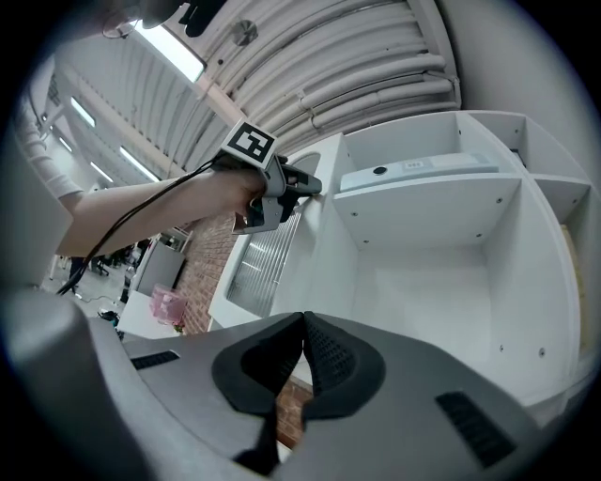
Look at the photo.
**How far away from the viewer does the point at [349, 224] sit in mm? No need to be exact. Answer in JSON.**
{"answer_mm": 363}

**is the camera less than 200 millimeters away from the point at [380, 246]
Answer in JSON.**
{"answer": false}

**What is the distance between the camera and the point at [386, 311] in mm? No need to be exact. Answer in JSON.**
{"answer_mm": 331}

